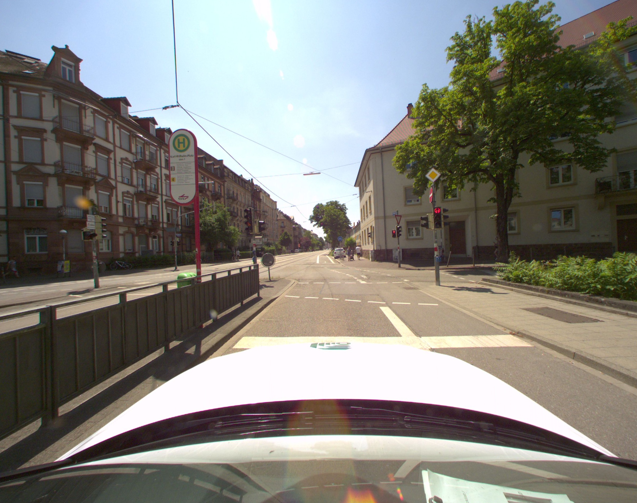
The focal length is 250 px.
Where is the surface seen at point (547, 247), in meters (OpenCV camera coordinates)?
(15.94, -0.28, 16.71)

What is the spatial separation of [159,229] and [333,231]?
2985 centimetres

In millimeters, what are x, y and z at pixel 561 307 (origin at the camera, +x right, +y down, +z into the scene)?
(5523, 1249, 5477)

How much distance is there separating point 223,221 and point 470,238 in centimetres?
3392

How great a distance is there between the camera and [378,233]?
22951 mm

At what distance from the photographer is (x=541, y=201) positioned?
664 inches

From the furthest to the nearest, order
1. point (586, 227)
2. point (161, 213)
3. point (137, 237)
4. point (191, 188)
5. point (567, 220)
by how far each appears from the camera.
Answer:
point (161, 213)
point (137, 237)
point (567, 220)
point (586, 227)
point (191, 188)

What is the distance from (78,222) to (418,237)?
30.0m

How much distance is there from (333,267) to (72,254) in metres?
22.6

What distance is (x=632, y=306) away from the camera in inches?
180

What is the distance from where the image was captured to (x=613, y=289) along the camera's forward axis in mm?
5224

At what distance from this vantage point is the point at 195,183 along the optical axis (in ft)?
15.4

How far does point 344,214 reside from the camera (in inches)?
2475

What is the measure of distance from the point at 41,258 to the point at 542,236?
38.7 meters

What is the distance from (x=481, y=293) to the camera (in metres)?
7.59

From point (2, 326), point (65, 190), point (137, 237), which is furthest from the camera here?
point (137, 237)

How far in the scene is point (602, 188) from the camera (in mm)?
14412

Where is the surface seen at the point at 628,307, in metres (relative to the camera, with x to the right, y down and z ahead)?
(6.04, 1.08, 4.65)

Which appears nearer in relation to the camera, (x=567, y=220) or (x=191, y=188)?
(x=191, y=188)

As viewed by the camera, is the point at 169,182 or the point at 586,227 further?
the point at 586,227

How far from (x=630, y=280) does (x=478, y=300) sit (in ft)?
9.57

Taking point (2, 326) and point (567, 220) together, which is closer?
point (2, 326)

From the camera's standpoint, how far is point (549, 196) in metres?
16.6
